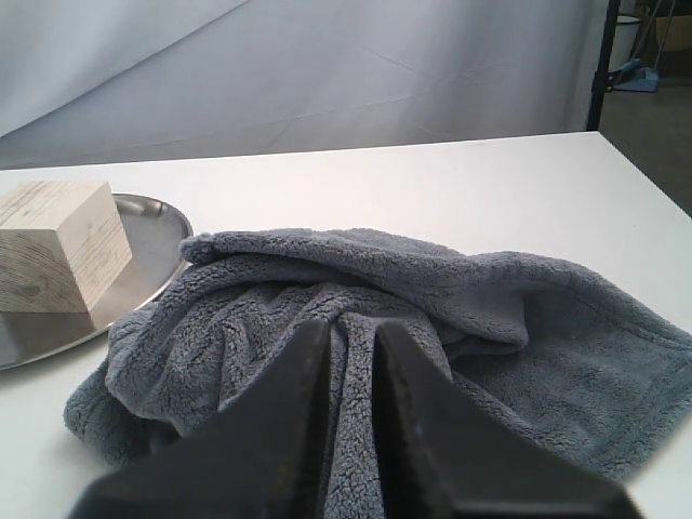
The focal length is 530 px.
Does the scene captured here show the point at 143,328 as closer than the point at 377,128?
Yes

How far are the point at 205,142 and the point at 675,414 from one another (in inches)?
28.04

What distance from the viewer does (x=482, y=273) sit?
232mm

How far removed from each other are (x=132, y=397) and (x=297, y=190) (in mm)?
328

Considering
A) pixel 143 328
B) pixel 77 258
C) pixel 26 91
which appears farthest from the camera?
pixel 26 91

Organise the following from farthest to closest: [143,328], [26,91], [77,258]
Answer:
[26,91] → [77,258] → [143,328]

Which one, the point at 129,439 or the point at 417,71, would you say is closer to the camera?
the point at 129,439

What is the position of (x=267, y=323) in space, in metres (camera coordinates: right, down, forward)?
(-0.031, 0.035, 0.214)

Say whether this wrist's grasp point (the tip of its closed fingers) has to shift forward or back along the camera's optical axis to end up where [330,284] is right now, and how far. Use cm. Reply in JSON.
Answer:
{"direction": "forward", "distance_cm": 10.3}

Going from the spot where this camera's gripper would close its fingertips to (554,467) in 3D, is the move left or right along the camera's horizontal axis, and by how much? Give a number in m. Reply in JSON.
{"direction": "right", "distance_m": 0.023}

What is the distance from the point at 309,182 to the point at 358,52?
31.1 centimetres

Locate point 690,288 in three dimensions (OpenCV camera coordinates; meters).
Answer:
(0.225, 0.033, 0.351)

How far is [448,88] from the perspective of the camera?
2.573 feet

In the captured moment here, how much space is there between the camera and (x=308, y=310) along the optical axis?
0.691ft

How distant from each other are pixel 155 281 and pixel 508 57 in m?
0.601

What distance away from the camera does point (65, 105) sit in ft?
2.473

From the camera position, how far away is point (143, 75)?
754 mm

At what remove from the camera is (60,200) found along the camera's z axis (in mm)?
369

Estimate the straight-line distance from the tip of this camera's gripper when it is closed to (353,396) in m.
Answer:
0.063

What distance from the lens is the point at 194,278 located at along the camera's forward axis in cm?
22.4

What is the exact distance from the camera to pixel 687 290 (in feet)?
1.144

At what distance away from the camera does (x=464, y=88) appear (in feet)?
2.578

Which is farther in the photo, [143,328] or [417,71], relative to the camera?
[417,71]

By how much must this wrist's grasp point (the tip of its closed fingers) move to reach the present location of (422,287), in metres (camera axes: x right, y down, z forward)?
(0.031, -0.013, 0.103)

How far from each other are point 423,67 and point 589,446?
0.625 m

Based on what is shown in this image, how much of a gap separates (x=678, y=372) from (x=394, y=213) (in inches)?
10.07

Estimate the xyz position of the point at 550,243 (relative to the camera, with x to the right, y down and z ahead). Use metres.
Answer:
(0.157, 0.004, 0.407)
